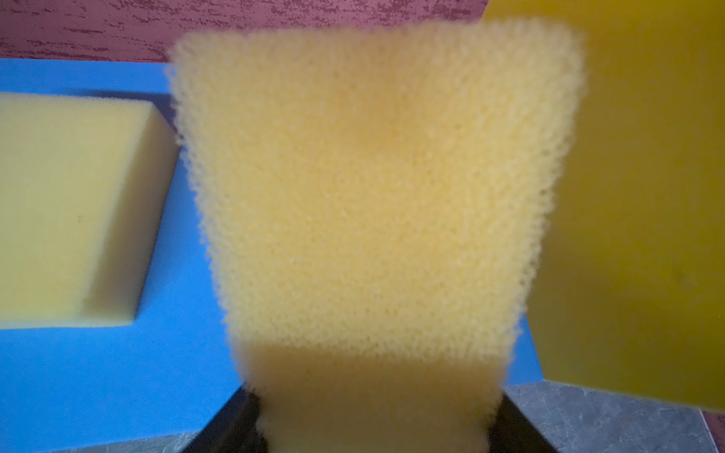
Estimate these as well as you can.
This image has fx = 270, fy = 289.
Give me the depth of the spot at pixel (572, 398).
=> Approximately 10.7 inches
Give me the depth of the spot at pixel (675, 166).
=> Approximately 3.2 inches
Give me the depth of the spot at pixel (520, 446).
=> Approximately 2.3 inches
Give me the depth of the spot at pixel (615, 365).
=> Approximately 4.0 inches
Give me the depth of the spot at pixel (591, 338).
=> Approximately 4.3 inches
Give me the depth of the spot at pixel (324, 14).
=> Approximately 10.9 inches
